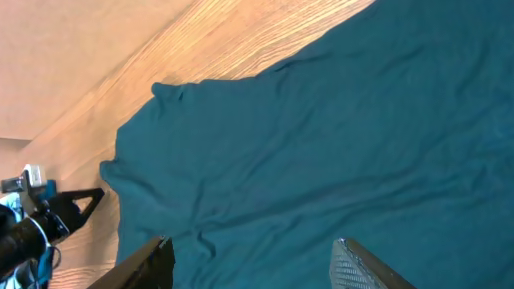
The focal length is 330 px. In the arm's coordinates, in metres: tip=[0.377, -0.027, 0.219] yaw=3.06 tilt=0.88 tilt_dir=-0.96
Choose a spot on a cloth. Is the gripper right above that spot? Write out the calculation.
Cloth: at (390, 144)
Going straight down, the gripper lands at: (419, 221)
Error right in the image ≈ -0.018 m
Error up in the image ≈ 0.068 m
Image right, in the arm's axes = (cos(yaw), sin(yaw)) = (cos(3.06), sin(3.06)) = (-0.997, 0.082)
Image up, in the arm's axes = (-sin(yaw), cos(yaw)) = (-0.082, -0.997)
Move = error right × image right + error up × image up = -0.018 × (-0.997, 0.082) + 0.068 × (-0.082, -0.997) = (0.012, -0.069) m
New position = tip + move = (0.377, -0.027) + (0.012, -0.069) = (0.389, -0.096) m
Distance to move = √(0.012² + (-0.069)²) = 0.070 m
Lined up (within 0.02 m)? 0.070 ≥ 0.02, so no
